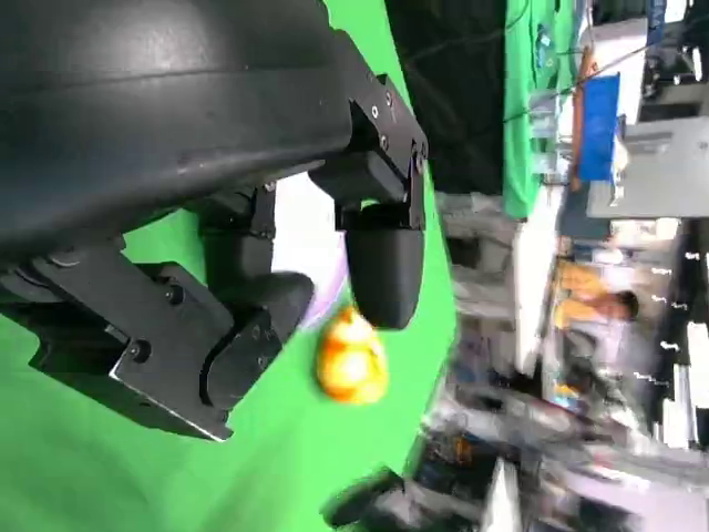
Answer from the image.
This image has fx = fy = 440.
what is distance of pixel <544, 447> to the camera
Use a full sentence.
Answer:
Pixel <544, 447> lies at roughly 240.1 cm from the camera.
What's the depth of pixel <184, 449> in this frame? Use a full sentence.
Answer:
In this image, the depth of pixel <184, 449> is roughly 30.5 cm.
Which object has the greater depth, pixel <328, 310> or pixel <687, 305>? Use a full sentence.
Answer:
Comparing pixel <687, 305> and pixel <328, 310>, the more distant object is pixel <687, 305>.
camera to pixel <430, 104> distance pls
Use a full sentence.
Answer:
From the viewpoint of this photo, pixel <430, 104> is 97.1 cm away.
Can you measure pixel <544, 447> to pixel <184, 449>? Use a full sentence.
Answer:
The 3D distance between pixel <544, 447> and pixel <184, 449> comes to 254.1 cm.
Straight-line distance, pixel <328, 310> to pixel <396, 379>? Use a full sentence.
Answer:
The real-world distance between pixel <328, 310> and pixel <396, 379> is approximately 21.3 cm.
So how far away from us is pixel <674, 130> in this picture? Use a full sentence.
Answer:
The scene depth at pixel <674, 130> is 138.5 cm.
